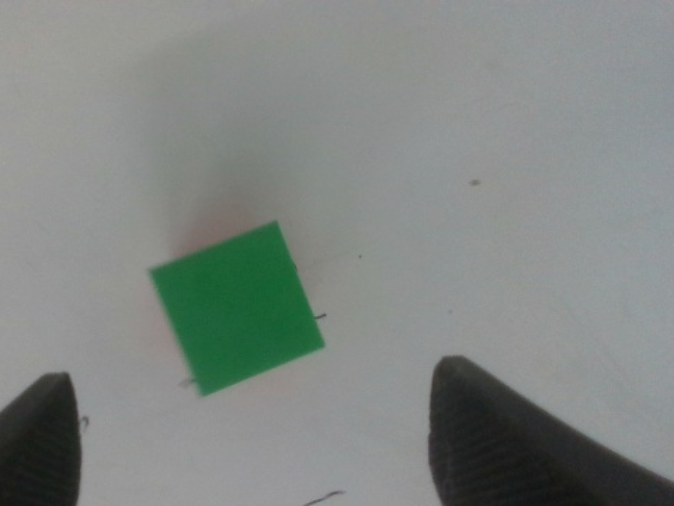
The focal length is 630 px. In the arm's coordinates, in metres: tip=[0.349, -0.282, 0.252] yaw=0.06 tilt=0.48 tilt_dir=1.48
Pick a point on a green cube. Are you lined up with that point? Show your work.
Green cube: at (230, 293)
Going straight down, the gripper lands at: (236, 367)
Gap right in the picture: about -0.002 m
Gap up in the picture: about 0.024 m
Picture right, in the arm's axes = (cos(yaw), sin(yaw)) = (cos(0.06), sin(0.06)) = (0.998, 0.060)
Picture up, in the arm's axes = (-sin(yaw), cos(yaw)) = (-0.060, 0.998)
Move = gap right * picture right + gap up * picture up = -0.002 * (0.998, 0.060) + 0.024 * (-0.060, 0.998) = (-0.003, 0.024) m
Goal = tip + move = (0.349, -0.282) + (-0.003, 0.024) = (0.346, -0.258) m
Distance to move = sqrt((-0.003)^2 + 0.024^2) = 0.024 m
Lined up (within 0.02 m)? 0.024 >= 0.02, so no
